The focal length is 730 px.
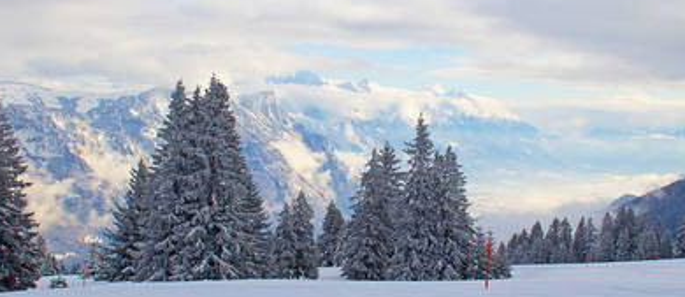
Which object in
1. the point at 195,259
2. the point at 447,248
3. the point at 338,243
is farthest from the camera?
the point at 338,243

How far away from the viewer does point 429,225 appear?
49.0 m

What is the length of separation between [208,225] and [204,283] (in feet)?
36.6

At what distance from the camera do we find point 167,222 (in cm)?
4041

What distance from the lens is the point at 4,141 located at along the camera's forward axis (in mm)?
43064

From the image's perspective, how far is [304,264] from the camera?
2274 inches

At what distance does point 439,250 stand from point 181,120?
62.4 ft

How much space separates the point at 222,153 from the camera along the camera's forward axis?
135 feet

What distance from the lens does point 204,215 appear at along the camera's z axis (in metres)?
39.5

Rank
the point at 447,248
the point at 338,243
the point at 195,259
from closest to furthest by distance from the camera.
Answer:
1. the point at 195,259
2. the point at 447,248
3. the point at 338,243

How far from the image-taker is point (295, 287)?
2660cm

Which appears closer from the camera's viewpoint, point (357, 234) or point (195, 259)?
point (195, 259)

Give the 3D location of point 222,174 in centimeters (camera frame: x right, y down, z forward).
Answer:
(-667, 147, 4082)

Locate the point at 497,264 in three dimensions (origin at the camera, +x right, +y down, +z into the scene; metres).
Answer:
(11.61, 8.65, 54.00)

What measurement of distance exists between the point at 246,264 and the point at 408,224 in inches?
509

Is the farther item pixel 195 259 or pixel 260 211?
pixel 260 211

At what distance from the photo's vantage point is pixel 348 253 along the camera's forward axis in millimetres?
52145

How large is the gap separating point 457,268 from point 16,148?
28.8m

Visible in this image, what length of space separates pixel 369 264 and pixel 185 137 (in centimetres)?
1804

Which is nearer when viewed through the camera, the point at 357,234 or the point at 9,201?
the point at 9,201

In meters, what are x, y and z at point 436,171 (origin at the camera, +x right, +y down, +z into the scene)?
(6.42, 1.56, 49.55)

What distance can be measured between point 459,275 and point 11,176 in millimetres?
28378

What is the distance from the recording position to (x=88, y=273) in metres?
71.7
